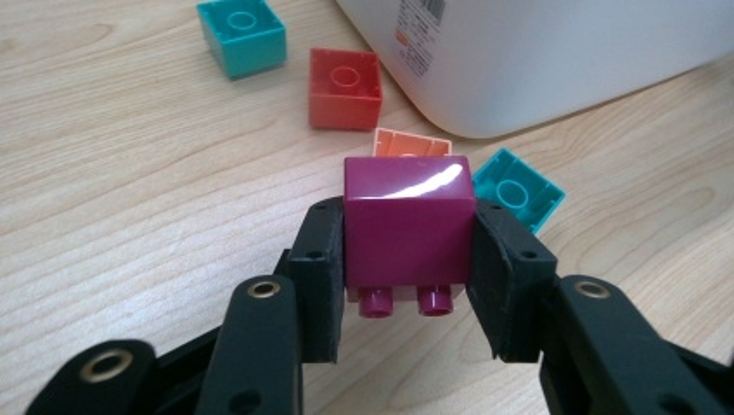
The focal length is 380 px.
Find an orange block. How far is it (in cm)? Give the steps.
Pixel: (412, 144)
Edge pixels: (374, 142), (450, 142)
Apparent size = 450 − 374 = 76 px
True size ≈ 3.1 cm
Distance from the camera = focal length × true size ÷ apparent size = 380 × 3.1 ÷ 76 = 15.5 cm
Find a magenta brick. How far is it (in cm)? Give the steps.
Pixel: (407, 229)
Edge pixels: (410, 158), (410, 289)
Apparent size = 289 − 158 = 131 px
True size ≈ 3.4 cm
Distance from the camera = focal length × true size ÷ apparent size = 380 × 3.4 ÷ 131 = 9.9 cm
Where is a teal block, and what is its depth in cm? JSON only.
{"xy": [520, 187], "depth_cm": 15.0}
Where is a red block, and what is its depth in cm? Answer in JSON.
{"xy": [347, 87], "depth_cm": 16.6}
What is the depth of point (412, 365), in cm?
13.1
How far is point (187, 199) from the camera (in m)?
0.151
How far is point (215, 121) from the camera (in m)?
0.172
